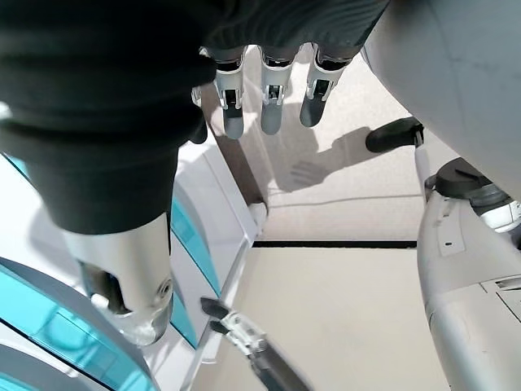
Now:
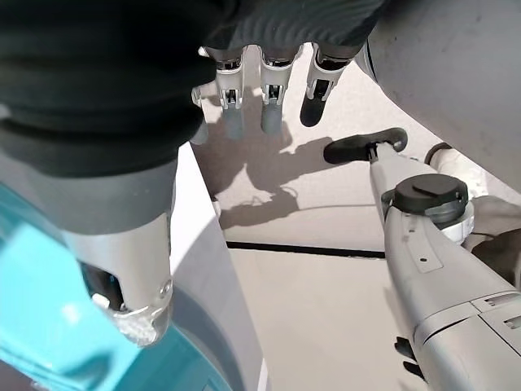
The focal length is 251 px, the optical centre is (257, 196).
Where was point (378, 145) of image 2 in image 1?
[423, 128]
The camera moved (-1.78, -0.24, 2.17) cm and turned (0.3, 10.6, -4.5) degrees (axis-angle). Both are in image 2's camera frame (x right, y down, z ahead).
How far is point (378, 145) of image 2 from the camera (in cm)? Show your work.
Match in image 1: (423, 128)
Lens distortion: small
Without the rotation = (423, 128) rotated by (-0.3, -10.6, 4.5) degrees = (367, 146)
Parallax in x = 367 - 378 = -11 px
Pixels from centre = 367 - 257 = 110 px
Depth = (focal length × move right - pixels from centre × move ahead) / parallax = (251 × (-1.78) - 110 × 2.17) / (-11) = (-446.78 - 238.7) / (-11) = -685.48 / (-11) = 62.3 cm
